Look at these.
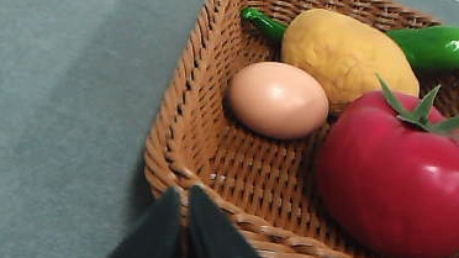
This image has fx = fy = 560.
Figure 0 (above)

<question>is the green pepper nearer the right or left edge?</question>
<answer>right</answer>
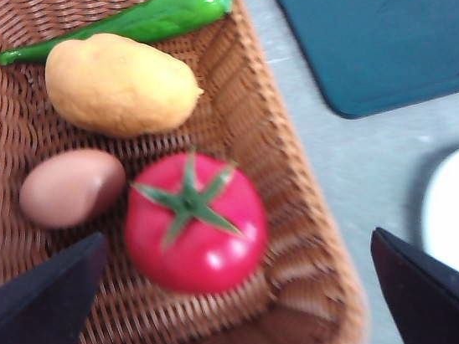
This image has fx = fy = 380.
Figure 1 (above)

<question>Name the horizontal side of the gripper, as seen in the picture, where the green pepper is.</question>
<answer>left</answer>
